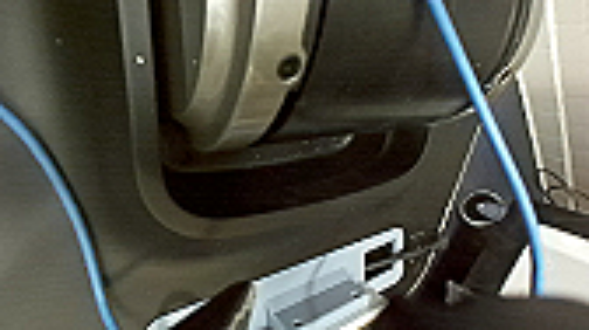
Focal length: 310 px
Report the depth value at pixel x=376, y=152. A rough figure will do. 258 mm
Please tell me whether pixel x=170, y=86 or pixel x=268, y=159 is farther from the camera. pixel x=268, y=159
How far does the camera sit from pixel x=194, y=173? A rough figure will do. 198 mm
For this image, determine the depth of pixel x=29, y=50. A rough figure will do. 119 mm
Which would the camera see as farther away: pixel x=299, y=33 or pixel x=534, y=89? pixel x=534, y=89
How much is the distance from pixel x=194, y=173 to pixel x=170, y=86? A rough figure will do. 87 mm
